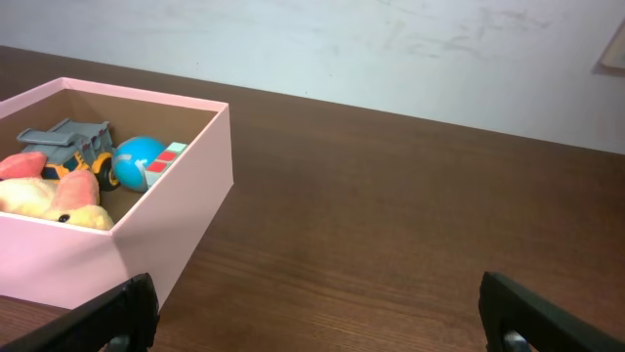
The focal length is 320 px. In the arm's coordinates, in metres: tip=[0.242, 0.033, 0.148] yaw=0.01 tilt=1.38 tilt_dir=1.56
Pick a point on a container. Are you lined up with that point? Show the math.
Container: pixel (176, 200)
Going straight down, the gripper lands: below the picture
Offset right in the picture ≈ -0.098 m
Offset up in the picture ≈ 0.132 m
Picture right, in the arm's axes = (cos(yaw), sin(yaw)) = (cos(0.01), sin(0.01)) = (1.000, 0.010)
Picture up, in the arm's axes = (-sin(yaw), cos(yaw)) = (-0.010, 1.000)
Move = offset right × picture right + offset up × picture up = -0.098 × (1.000, 0.010) + 0.132 × (-0.010, 1.000) = (-0.099, 0.131) m
New position = tip + move = (0.242, 0.033) + (-0.099, 0.131) = (0.143, 0.164) m
Length of the move = √((-0.099)² + 0.131²) = 0.164 m
Lined up (within 0.02 m)? 0.164 ≥ 0.02, so no
